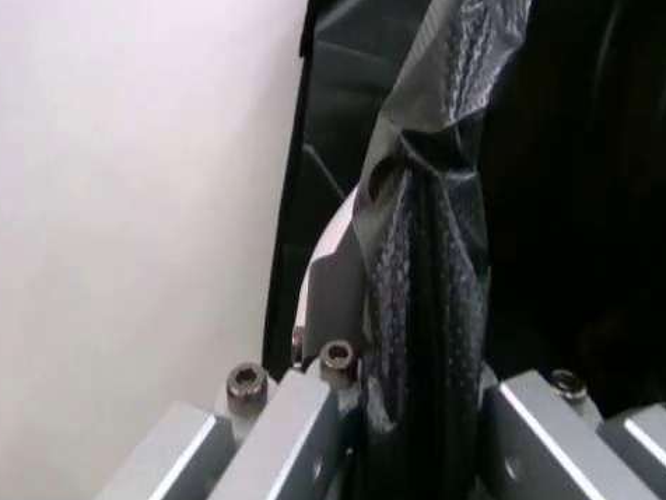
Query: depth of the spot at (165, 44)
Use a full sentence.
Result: The camera sees the spot at (165, 44) at a depth of 35.4 cm.
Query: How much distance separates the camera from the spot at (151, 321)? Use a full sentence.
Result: As far as I can tell, the spot at (151, 321) is 41.3 cm from the camera.
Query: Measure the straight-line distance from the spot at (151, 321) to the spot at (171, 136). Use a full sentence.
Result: The estimated distance from the spot at (171, 136) to the spot at (151, 321) is 12.9 cm.
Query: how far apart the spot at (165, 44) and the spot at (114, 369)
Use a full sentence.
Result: A straight line from the spot at (165, 44) to the spot at (114, 369) would be 22.3 cm long.
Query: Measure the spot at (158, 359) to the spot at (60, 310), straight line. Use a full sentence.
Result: From the spot at (158, 359) to the spot at (60, 310) it is 8.8 cm.
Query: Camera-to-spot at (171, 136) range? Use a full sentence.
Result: Looking through the camera, the spot at (171, 136) is about 37.4 cm away.
